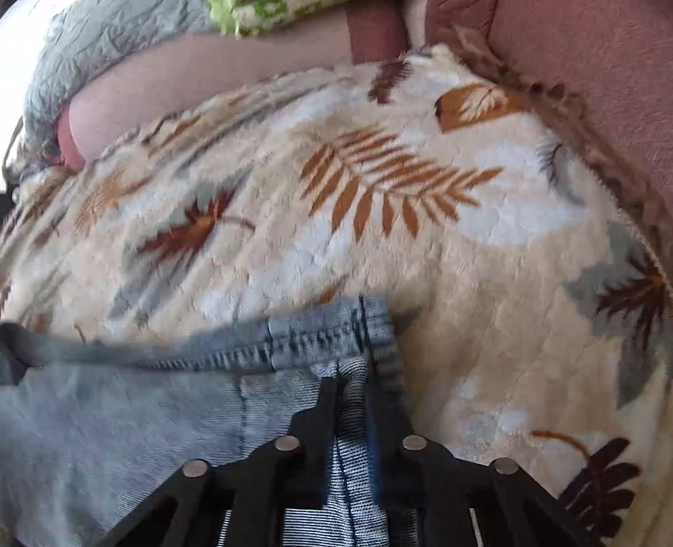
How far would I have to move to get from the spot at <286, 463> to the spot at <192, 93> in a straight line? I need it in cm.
approximately 59.9 centimeters
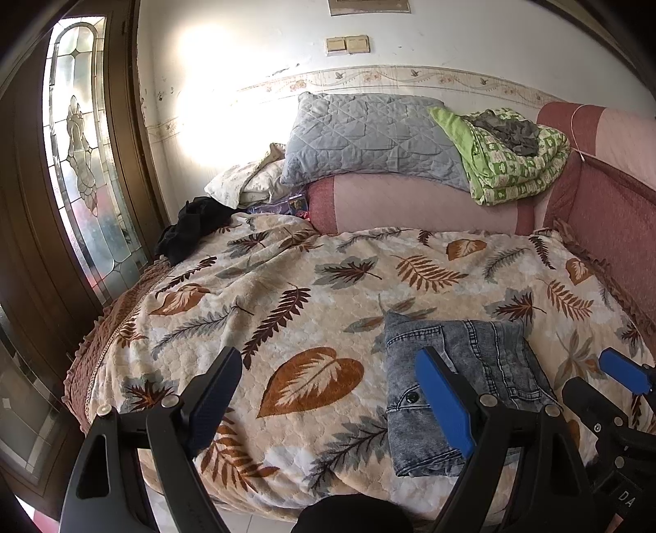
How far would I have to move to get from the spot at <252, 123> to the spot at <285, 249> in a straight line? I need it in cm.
approximately 67.7 centimeters
